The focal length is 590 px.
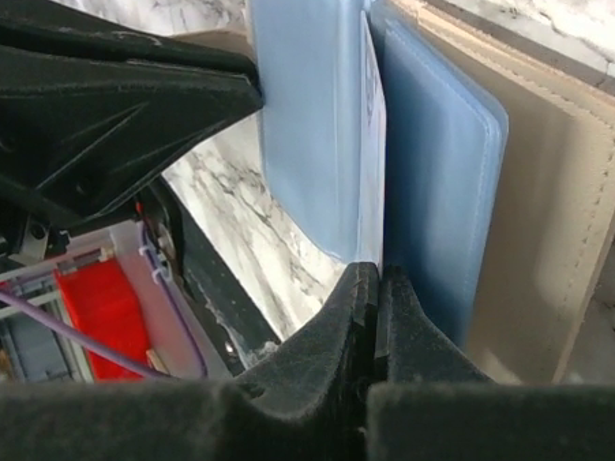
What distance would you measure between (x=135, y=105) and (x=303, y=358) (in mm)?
139

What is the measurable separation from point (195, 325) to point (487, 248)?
0.42m

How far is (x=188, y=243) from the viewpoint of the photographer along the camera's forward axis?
45.7 centimetres

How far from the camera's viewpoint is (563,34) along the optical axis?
0.10m

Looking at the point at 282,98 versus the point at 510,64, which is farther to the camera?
the point at 282,98

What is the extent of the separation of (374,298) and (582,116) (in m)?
0.05

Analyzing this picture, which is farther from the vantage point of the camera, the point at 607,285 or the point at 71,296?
the point at 71,296

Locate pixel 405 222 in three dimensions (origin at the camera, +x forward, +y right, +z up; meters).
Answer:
(0.146, 0.025, 0.002)

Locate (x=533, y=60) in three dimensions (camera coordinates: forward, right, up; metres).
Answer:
(0.106, 0.043, 0.032)

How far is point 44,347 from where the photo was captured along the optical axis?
2600mm

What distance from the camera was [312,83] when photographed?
0.581 ft

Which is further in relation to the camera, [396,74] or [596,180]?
[396,74]

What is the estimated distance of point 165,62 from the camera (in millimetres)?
206

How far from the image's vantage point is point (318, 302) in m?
0.26

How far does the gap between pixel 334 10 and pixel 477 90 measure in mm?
56

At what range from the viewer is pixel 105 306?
0.84 metres

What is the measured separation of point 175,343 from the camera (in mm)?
663
